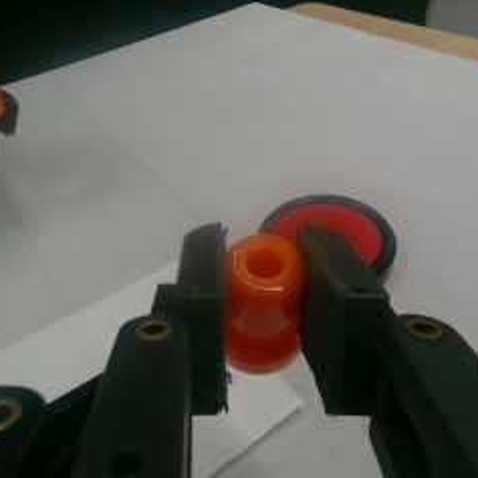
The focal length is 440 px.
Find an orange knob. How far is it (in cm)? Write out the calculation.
Position in the image: (263, 259)
Endpoints: (263, 372), (267, 235)
Apparent size = sqrt((267 - 263)^2 + (372 - 235)^2) = 137 px
Real size: about 3.0 cm
Distance from the camera = focal length * real size / apparent size = 440 * 3.0 / 137 = 9.6 cm
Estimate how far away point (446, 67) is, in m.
0.375
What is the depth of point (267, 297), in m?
0.090
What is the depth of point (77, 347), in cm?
20.4
